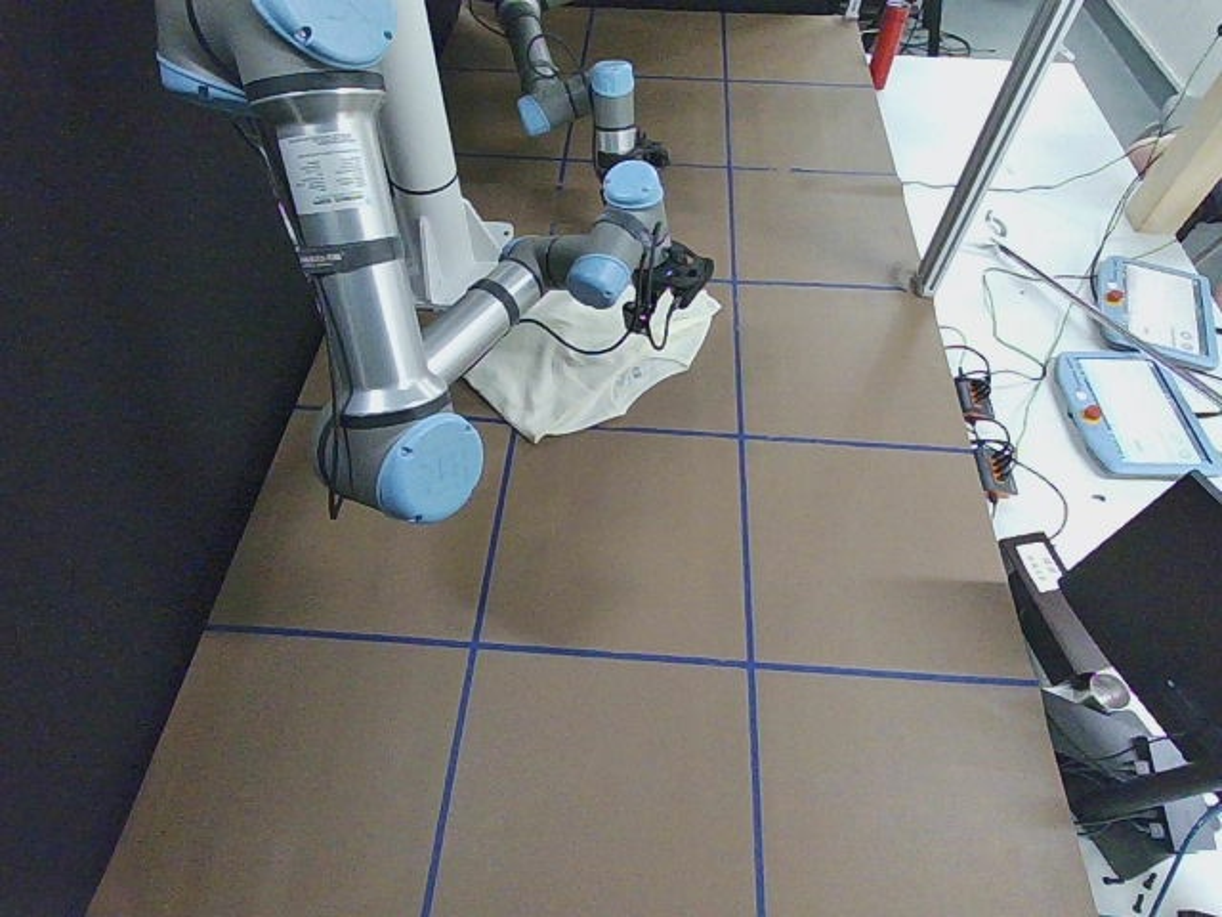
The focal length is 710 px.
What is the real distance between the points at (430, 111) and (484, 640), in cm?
85.7
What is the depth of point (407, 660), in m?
1.006
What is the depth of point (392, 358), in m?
0.675
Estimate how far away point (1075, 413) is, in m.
1.361
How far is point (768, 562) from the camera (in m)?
1.096
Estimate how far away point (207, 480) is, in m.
1.091
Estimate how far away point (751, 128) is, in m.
1.788
